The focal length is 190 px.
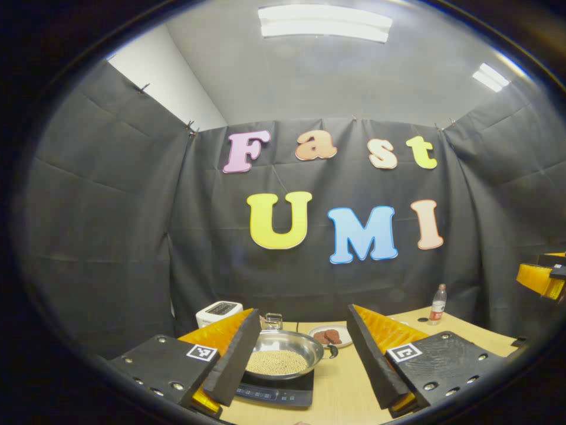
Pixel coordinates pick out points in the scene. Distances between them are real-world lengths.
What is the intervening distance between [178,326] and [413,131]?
227.6 cm

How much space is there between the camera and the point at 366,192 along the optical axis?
979 millimetres

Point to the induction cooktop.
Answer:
(276,392)

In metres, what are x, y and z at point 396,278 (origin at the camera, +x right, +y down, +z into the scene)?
(0.604, 0.411, 0.826)

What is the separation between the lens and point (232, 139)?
123.0 cm

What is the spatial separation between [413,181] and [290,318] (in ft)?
3.827

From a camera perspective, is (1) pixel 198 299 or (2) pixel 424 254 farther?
(1) pixel 198 299

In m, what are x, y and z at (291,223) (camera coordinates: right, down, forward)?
(0.045, 0.065, 0.992)

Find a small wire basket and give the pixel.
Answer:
[273, 320]

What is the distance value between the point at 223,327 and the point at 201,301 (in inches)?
41.67

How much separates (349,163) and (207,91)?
2508 mm

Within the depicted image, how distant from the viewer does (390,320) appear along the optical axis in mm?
94

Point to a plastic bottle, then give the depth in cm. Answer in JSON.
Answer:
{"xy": [437, 304], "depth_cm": 50.5}

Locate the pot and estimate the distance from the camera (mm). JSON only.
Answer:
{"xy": [283, 354], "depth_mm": 458}

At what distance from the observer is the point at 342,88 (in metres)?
1.878

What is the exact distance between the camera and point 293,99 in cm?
224.1

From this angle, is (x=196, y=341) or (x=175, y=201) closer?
(x=196, y=341)

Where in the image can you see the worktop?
(334, 389)

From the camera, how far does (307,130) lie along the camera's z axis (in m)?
1.180

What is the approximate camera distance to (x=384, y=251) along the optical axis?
0.881 metres

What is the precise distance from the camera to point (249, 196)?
1.064m

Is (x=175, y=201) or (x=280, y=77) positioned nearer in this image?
(x=175, y=201)

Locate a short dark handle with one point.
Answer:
(330, 352)
